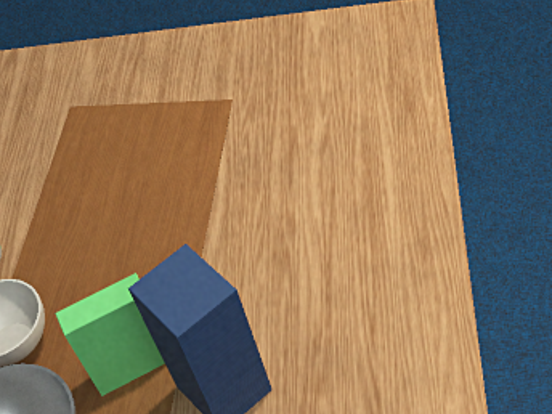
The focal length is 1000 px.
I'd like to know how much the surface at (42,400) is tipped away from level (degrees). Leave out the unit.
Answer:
54
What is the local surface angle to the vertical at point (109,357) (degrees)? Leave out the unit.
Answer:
0
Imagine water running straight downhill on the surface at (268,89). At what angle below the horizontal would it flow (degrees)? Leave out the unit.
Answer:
0
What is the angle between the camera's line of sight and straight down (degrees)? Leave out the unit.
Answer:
40
